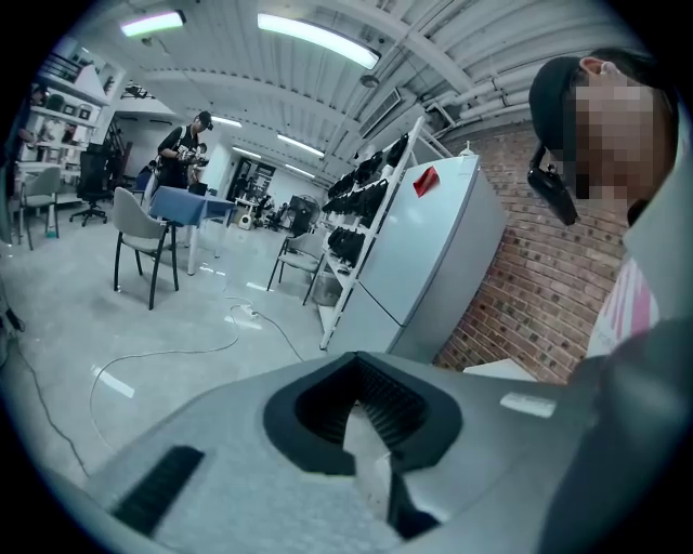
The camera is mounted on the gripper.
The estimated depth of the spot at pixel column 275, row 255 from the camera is 120.7 in.
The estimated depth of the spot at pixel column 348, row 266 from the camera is 50.9 in.
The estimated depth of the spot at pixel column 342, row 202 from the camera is 73.6 in.
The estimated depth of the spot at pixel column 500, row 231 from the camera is 30.5 in.
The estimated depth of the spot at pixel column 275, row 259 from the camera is 113.7 in.
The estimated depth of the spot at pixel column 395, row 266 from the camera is 32.8 in.
